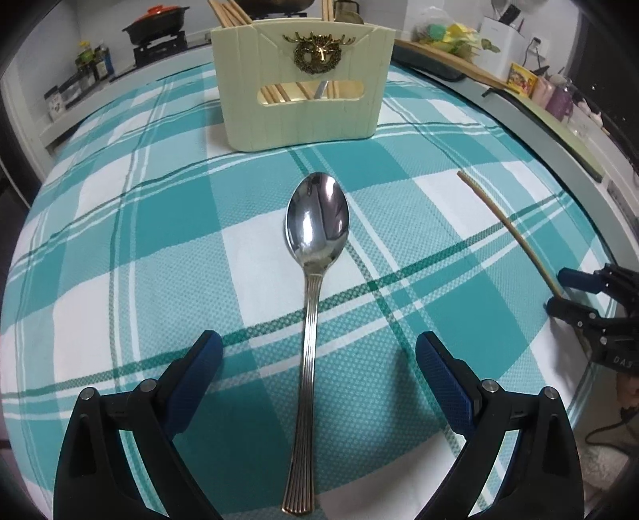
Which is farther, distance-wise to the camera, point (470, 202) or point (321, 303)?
point (470, 202)

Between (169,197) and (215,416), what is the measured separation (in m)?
0.170

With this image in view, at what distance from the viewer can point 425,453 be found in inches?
3.62

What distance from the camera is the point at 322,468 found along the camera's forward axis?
90 mm

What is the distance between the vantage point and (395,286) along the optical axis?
144 millimetres

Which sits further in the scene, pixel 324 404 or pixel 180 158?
pixel 180 158

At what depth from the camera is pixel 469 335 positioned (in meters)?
0.128

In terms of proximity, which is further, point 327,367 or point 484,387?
point 327,367

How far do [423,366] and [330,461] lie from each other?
0.213 ft

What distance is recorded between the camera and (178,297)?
0.133 m

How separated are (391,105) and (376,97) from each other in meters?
0.131

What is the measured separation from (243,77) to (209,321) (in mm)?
177

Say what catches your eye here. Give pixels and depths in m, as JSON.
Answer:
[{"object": "checked cloth", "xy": [119, 223], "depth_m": 0.160}, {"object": "cream utensil caddy", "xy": [303, 80], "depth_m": 0.158}]

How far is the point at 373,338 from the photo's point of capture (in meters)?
0.126

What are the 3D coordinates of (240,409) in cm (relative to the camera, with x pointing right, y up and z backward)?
(-3.8, -7.2, -10.4)

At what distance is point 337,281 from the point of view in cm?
14.2

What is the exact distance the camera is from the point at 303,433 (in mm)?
99

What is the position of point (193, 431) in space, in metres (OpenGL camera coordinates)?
(-0.064, -0.086, -0.094)
